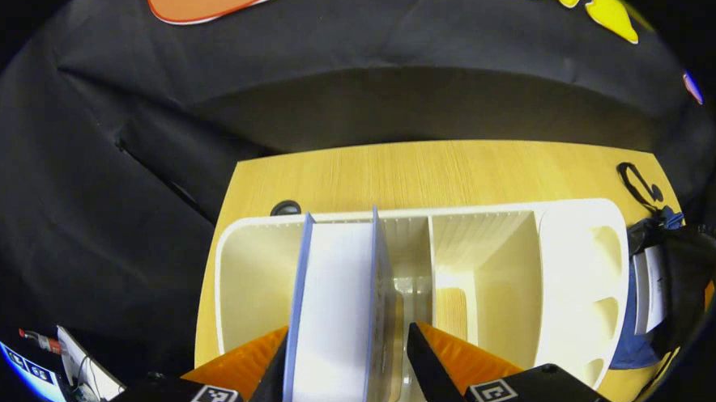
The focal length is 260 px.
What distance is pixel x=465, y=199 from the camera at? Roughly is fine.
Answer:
38 centimeters
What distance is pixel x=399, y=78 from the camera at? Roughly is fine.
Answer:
34 centimeters
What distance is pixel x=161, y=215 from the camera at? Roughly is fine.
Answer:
47 centimeters
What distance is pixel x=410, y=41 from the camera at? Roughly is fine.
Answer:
28 centimeters
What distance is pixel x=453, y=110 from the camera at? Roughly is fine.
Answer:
40 centimeters
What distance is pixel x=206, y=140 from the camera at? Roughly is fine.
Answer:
44 centimeters
